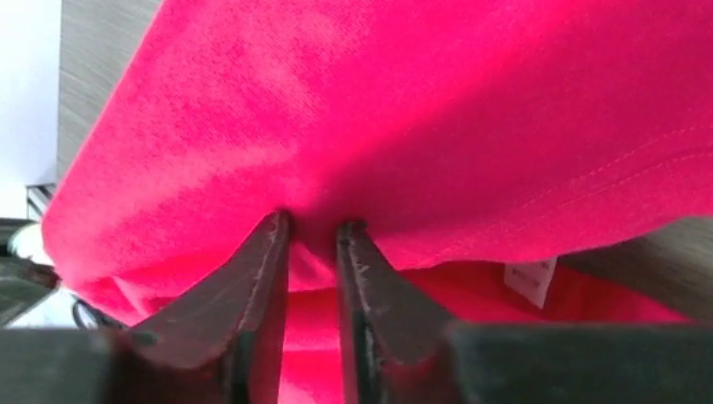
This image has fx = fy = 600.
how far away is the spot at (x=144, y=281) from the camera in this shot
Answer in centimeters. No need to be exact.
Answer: 15 centimeters
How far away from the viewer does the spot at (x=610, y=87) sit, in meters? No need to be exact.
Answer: 0.15 meters
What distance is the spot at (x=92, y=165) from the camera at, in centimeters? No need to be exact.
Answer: 15 centimeters
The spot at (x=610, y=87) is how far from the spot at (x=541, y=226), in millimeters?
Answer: 42 millimeters
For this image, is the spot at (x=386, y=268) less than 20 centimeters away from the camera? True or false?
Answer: True
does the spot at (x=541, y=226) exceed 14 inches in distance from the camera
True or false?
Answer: False
